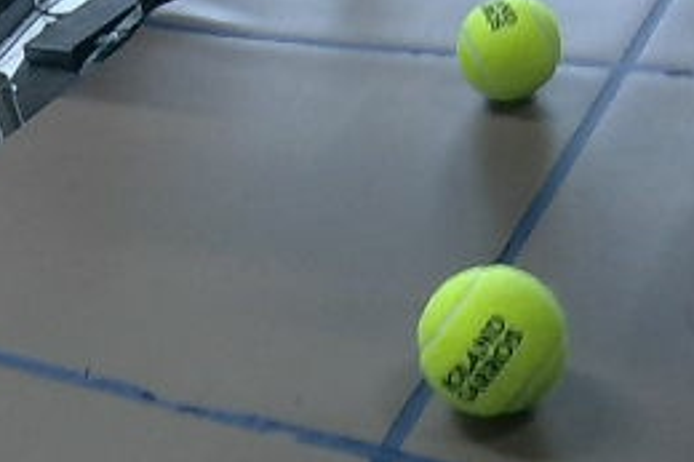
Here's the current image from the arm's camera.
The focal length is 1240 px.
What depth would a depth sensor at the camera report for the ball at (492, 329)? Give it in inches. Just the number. 21.9
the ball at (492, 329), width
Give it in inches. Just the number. 2.7
